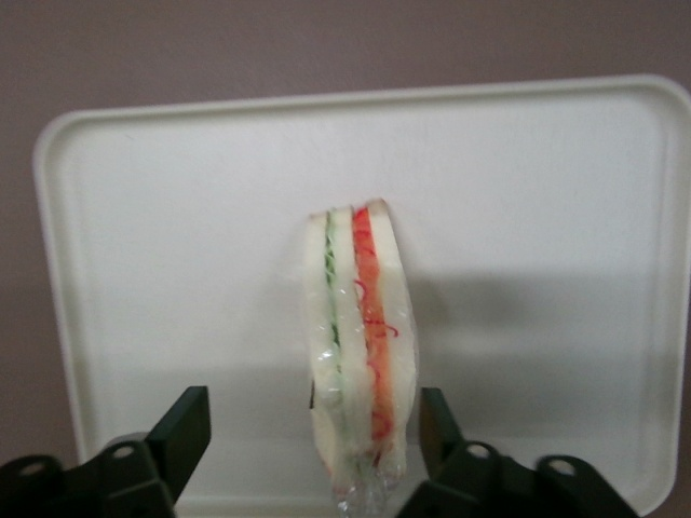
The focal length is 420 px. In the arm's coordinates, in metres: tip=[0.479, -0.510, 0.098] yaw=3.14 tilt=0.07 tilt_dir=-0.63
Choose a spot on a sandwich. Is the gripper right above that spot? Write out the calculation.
Sandwich: at (362, 336)
Where the gripper would land: (324, 375)
Gap right in the image: about 0.017 m
Gap up in the image: about 0.015 m
Image right, in the arm's axes = (cos(yaw), sin(yaw)) = (cos(3.14), sin(3.14)) = (-1.000, 0.002)
Image up, in the arm's axes = (-sin(yaw), cos(yaw)) = (-0.002, -1.000)
Move = gap right * image right + gap up * image up = 0.017 * (-1.000, 0.002) + 0.015 * (-0.002, -1.000) = (-0.017, -0.015) m
Target = tip + move = (0.479, -0.510) + (-0.017, -0.015) = (0.462, -0.525) m
Length of the move = sqrt((-0.017)^2 + (-0.015)^2) = 0.023 m
Lined up (within 0.02 m)? 0.023 >= 0.02, so no
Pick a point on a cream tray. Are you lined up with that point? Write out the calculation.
Cream tray: at (163, 271)
Where the gripper would land: (324, 375)
Gap right in the image: about -0.108 m
Gap up in the image: about 0.037 m
Image right, in the arm's axes = (cos(yaw), sin(yaw)) = (cos(3.14), sin(3.14)) = (-1.000, 0.002)
Image up, in the arm's axes = (-sin(yaw), cos(yaw)) = (-0.002, -1.000)
Move = gap right * image right + gap up * image up = -0.108 * (-1.000, 0.002) + 0.037 * (-0.002, -1.000) = (0.108, -0.037) m
Target = tip + move = (0.479, -0.510) + (0.108, -0.037) = (0.587, -0.547) m
Length of the move = sqrt(0.108^2 + (-0.037)^2) = 0.114 m
Lined up (within 0.02 m)? 0.114 >= 0.02, so no
